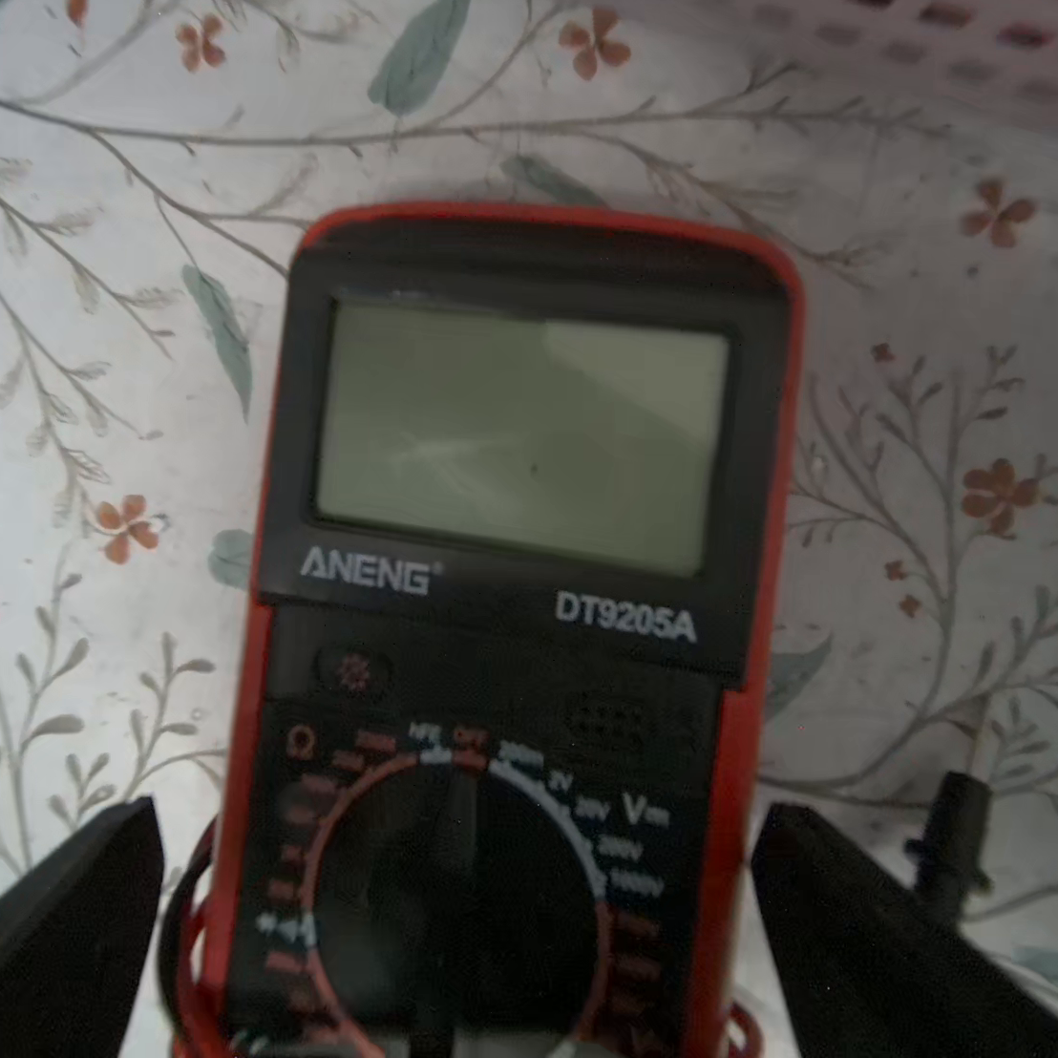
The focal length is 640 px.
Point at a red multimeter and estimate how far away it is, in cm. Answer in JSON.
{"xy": [501, 693], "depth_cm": 9.9}
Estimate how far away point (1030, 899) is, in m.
0.121
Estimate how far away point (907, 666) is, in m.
0.124
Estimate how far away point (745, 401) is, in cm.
9.6
